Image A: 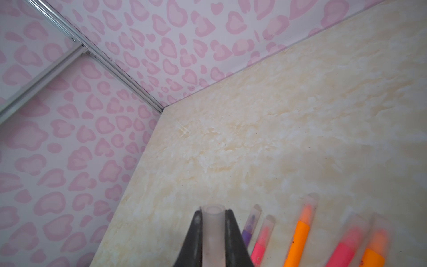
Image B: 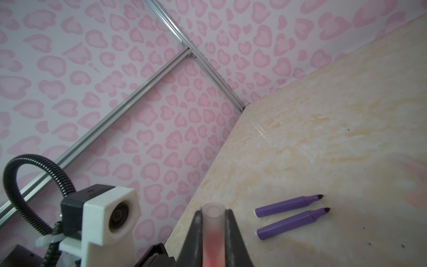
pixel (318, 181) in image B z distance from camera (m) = 0.254
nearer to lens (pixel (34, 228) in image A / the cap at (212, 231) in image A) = cap at (212, 231) in image A
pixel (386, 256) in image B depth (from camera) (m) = 0.152
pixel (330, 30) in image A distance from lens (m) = 0.378
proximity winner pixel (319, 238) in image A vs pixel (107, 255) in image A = pixel (319, 238) in image A
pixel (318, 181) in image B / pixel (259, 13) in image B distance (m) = 0.522
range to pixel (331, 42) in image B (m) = 0.456
